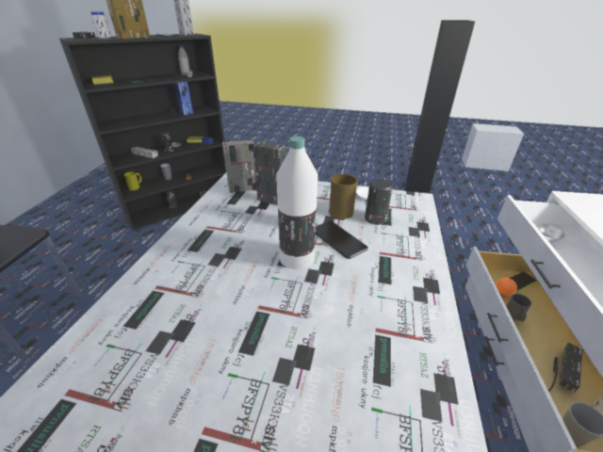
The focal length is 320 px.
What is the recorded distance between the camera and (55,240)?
225.0 cm

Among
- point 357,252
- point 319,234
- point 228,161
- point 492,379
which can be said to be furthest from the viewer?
point 492,379

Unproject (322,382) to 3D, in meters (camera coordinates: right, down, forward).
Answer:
(0.036, 0.268, 0.542)

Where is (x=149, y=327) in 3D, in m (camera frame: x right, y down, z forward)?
(-0.304, 0.202, 0.633)

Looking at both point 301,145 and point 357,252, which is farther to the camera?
point 357,252

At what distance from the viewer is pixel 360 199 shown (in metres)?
1.06

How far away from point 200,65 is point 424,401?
250.2cm

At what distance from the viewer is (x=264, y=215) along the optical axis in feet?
3.20

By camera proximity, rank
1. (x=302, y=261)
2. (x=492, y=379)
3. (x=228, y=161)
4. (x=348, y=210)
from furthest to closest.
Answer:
(x=492, y=379) > (x=228, y=161) > (x=348, y=210) > (x=302, y=261)

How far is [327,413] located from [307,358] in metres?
0.10

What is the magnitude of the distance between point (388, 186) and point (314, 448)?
2.088ft

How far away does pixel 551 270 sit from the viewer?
104.9cm

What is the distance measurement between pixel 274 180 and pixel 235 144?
0.18 meters

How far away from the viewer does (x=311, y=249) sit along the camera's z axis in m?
0.76

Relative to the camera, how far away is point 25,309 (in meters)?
1.74

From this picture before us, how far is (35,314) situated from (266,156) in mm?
1690

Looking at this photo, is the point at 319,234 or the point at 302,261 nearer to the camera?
the point at 302,261

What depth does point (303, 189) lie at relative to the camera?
0.65m

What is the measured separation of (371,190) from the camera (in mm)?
884

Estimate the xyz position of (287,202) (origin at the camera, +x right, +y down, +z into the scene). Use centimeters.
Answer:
(-2.9, -4.9, 67.3)

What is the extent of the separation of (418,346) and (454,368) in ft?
0.22

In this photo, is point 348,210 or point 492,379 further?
point 492,379

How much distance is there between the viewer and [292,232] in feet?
2.34
